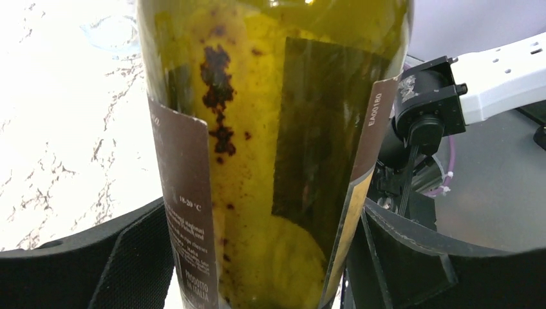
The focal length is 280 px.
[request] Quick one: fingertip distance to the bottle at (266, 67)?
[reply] 100 millimetres.
